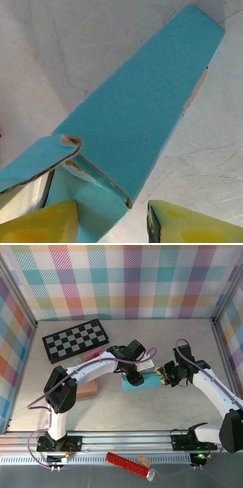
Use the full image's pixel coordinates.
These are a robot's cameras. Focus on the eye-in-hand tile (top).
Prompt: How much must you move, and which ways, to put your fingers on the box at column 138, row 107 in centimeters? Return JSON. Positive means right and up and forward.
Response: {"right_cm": 1.0, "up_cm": 3.1, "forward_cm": 2.3}

